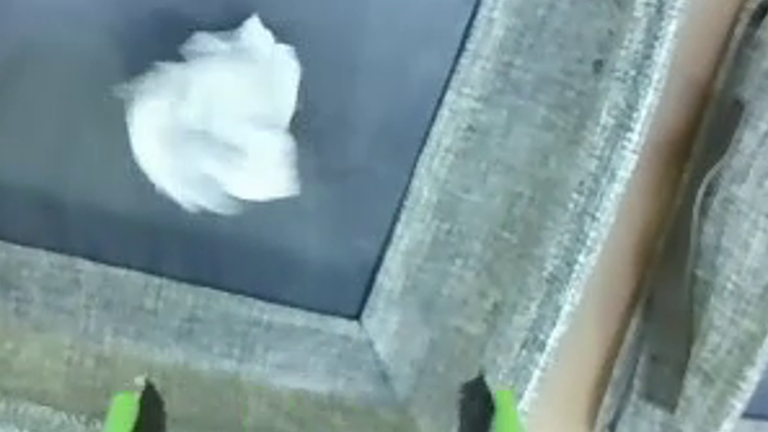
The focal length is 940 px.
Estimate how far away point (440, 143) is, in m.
0.337
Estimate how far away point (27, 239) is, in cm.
34.6
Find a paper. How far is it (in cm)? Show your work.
Location: (218, 112)
Endpoints: (195, 35), (244, 207)
Apparent size = sqrt((244 - 195)^2 + (207 - 35)^2) = 179 px
Actual size ≈ 6.1 cm
Depth = focal length * actual size / apparent size = 940 * 6.1 / 179 = 32.0 cm
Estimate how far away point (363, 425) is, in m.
0.346
